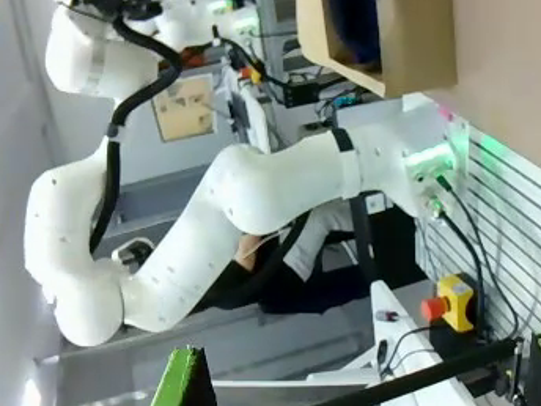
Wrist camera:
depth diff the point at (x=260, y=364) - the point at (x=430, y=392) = 2.703 metres
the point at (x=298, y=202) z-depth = 0.879 metres
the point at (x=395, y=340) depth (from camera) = 1.110 metres
